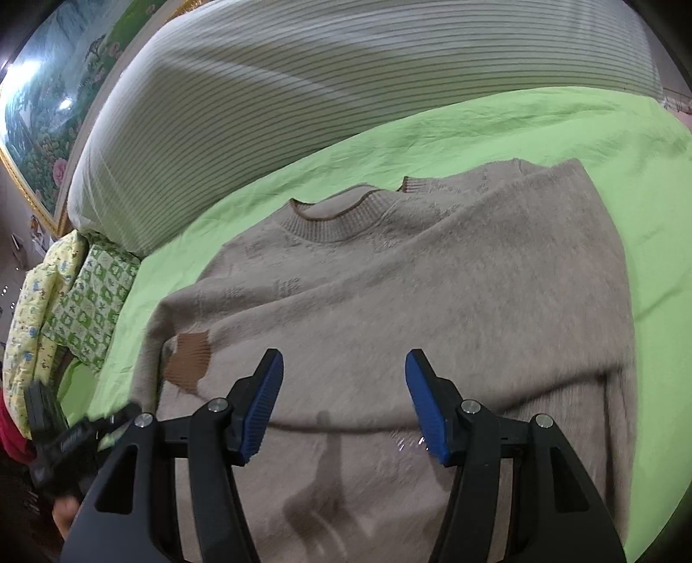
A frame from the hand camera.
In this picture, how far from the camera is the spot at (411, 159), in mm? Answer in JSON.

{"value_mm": 264}

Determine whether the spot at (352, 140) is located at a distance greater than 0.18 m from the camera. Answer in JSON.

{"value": true}

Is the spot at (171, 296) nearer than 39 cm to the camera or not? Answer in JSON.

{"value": true}

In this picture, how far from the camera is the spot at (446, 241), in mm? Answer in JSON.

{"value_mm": 176}

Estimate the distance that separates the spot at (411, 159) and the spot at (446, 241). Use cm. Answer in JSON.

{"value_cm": 13.9}

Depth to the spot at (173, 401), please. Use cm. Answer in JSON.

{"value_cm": 23.5}

